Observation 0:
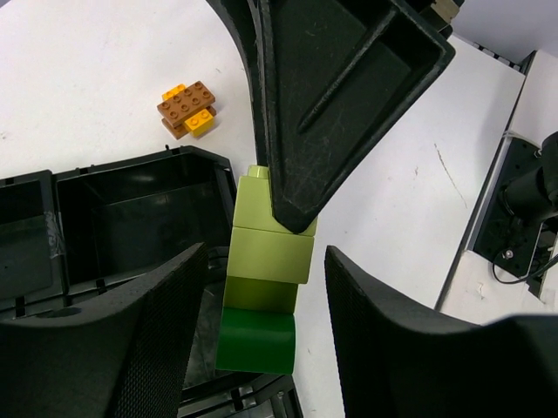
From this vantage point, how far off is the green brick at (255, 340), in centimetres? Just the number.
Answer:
12.6
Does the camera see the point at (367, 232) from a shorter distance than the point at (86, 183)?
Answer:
No
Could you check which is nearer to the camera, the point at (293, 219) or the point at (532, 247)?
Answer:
point at (293, 219)
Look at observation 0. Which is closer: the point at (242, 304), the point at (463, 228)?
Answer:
point at (242, 304)
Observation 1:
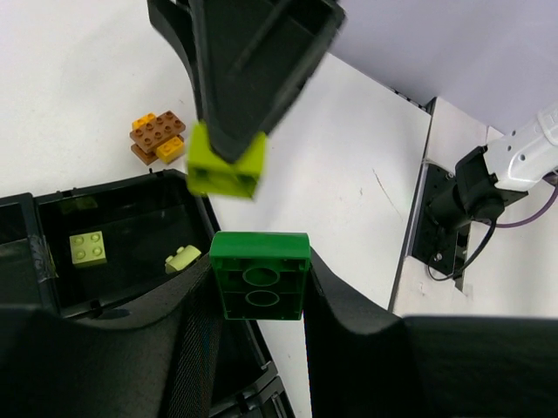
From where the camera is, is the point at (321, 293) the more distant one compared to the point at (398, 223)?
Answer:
No
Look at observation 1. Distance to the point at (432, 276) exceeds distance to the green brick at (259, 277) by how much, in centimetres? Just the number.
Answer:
39.4
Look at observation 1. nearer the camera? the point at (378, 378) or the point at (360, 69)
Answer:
point at (378, 378)
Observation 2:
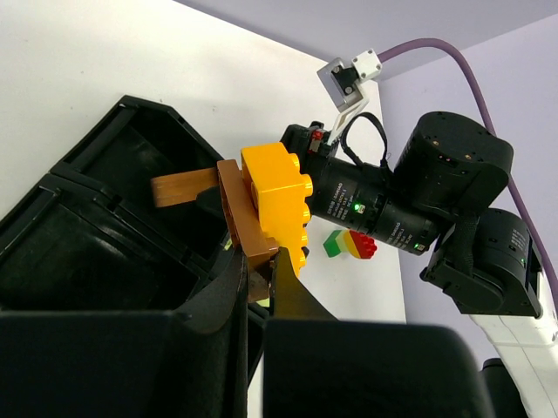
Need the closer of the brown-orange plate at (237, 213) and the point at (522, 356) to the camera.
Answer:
brown-orange plate at (237, 213)
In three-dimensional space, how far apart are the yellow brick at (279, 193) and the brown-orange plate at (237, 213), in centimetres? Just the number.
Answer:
2.2
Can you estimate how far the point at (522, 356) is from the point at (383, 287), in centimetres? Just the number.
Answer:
48.4
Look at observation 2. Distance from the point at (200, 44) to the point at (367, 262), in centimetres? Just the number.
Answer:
54.3
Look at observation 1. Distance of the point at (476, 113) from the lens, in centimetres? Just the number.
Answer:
70.9
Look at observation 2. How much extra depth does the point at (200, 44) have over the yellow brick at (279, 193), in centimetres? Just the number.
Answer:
36.3
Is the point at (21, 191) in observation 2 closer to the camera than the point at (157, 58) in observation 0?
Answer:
Yes
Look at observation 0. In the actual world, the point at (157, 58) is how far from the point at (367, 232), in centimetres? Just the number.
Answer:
37.1
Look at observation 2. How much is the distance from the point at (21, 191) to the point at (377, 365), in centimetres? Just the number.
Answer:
39.2
